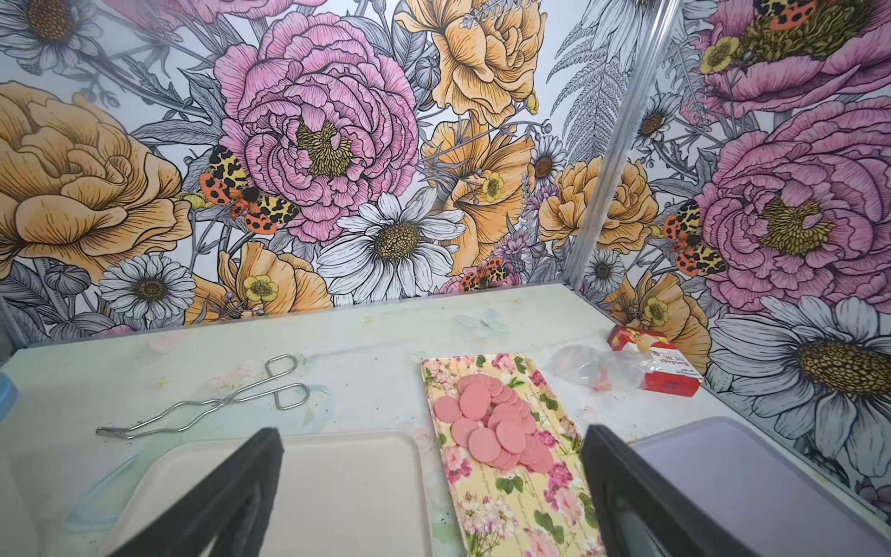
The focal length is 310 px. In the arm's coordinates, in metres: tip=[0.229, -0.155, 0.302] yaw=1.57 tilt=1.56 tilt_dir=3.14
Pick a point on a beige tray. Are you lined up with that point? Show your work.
Beige tray: at (347, 492)
Where the gripper would land if lowered vertically: below the image
Offset right in the image ≈ -0.066 m
Offset up in the image ≈ 0.148 m
Image right, in the arm's axes = (cos(yaw), sin(yaw)) = (cos(1.57), sin(1.57)) = (0.001, 1.000)
Image up, in the arm's axes = (-sin(yaw), cos(yaw)) = (-1.000, 0.001)
Move = offset right × image right + offset up × image up = -0.066 × (0.001, 1.000) + 0.148 × (-1.000, 0.001) = (-0.148, -0.066) m
Target = tip + move = (0.229, -0.155) + (-0.148, -0.066) = (0.081, -0.221) m
Length of the move = √((-0.148)² + (-0.066)²) = 0.162 m
Lined up (within 0.02 m)? 0.162 ≥ 0.02, so no
